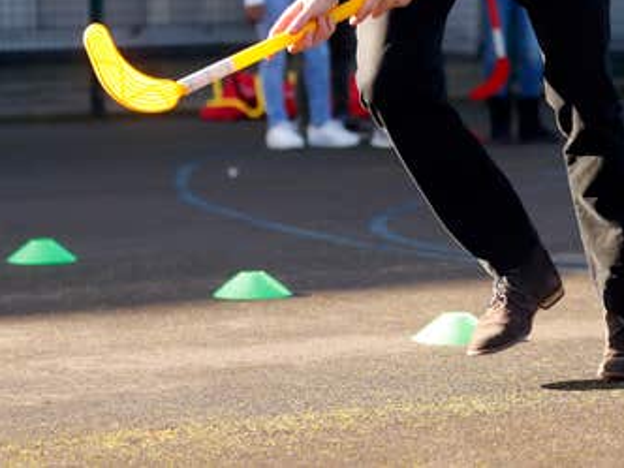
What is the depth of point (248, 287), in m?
11.478
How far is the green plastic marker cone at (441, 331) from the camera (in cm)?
991.8
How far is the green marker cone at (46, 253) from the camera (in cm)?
1297.0
